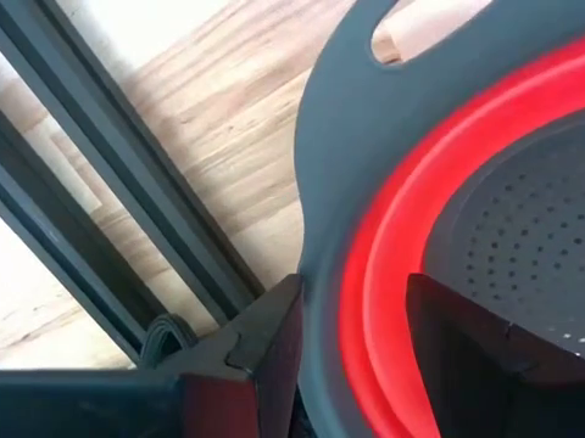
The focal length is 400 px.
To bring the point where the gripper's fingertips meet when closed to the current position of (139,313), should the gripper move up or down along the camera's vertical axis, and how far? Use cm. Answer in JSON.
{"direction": "down", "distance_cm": 2.1}

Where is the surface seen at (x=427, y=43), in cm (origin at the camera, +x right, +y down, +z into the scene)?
(4.7, -6.2, 13.5)

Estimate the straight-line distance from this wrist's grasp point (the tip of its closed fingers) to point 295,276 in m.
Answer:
0.02

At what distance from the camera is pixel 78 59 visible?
0.15m

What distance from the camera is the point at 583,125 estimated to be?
0.13 m

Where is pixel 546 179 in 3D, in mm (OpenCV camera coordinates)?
(93, -15, 137)

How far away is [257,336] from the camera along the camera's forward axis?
0.226 ft

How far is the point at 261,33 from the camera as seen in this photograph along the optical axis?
138 millimetres

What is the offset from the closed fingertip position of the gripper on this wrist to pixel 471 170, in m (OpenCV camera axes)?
(0.047, -0.038, 0.034)

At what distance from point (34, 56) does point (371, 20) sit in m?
0.12

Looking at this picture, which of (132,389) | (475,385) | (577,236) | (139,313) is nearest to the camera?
(132,389)

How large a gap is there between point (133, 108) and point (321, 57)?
0.242ft

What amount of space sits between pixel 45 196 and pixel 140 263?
0.04 meters

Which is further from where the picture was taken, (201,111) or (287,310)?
(201,111)

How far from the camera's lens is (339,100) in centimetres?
14.2

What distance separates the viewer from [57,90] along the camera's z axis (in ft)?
0.50

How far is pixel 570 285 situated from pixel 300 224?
0.361 feet

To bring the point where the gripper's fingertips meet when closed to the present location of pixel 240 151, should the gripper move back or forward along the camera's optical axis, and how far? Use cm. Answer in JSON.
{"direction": "forward", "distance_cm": 4.7}

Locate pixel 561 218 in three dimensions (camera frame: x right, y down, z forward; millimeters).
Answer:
(101, 0, 139)

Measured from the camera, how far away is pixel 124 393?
35mm

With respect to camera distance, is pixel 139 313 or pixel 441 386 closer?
pixel 441 386

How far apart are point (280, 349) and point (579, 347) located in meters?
0.15

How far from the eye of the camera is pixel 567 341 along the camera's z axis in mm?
151

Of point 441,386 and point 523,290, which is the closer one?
point 441,386

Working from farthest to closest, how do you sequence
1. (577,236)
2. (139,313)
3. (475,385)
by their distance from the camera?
(139,313) > (577,236) > (475,385)

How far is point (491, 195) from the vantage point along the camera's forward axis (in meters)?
0.14

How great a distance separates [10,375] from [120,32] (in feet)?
0.46
